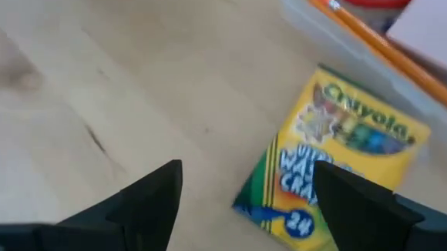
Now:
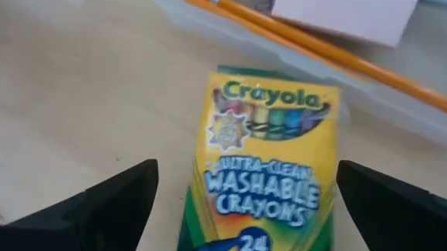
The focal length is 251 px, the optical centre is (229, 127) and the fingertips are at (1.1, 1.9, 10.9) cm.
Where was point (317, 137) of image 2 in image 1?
[390, 163]
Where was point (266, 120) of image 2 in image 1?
[351, 130]
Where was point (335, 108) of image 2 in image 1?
[418, 146]
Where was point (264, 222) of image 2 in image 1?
[315, 211]
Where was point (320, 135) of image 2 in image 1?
[394, 163]
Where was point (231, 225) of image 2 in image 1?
[286, 201]
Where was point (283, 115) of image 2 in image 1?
[368, 131]
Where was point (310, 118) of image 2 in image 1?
[391, 145]
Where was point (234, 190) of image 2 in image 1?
[301, 175]
